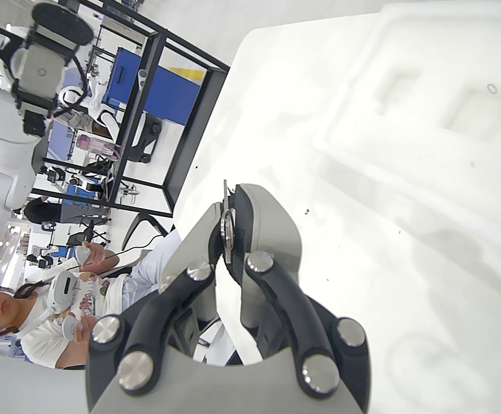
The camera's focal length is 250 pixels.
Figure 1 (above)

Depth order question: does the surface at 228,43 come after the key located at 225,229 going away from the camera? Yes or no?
yes
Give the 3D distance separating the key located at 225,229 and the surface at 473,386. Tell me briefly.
Close to 28.6cm.
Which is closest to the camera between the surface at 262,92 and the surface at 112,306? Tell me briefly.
The surface at 262,92, it seems.
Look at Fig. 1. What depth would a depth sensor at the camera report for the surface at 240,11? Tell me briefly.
About 196.5cm.
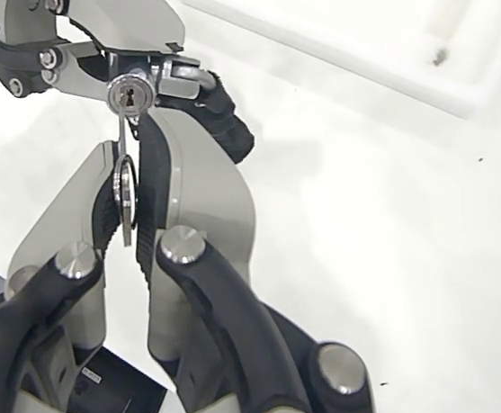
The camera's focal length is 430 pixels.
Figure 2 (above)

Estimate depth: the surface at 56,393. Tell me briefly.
About 8.2cm.
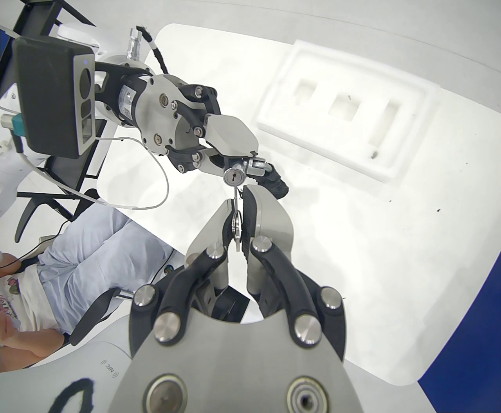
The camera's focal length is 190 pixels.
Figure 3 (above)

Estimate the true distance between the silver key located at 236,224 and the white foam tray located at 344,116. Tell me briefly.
About 38.9cm apart.
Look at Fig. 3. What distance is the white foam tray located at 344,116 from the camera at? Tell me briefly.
Approximately 38.2cm.
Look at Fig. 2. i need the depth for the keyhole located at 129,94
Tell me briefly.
Estimated at 15.6cm.
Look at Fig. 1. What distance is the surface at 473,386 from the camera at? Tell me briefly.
The surface at 473,386 sits about 21.7cm away.
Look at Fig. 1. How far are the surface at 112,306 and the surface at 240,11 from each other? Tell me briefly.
Roughly 231.7cm in a straight line.
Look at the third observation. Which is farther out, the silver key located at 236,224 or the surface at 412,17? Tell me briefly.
The surface at 412,17 is further.
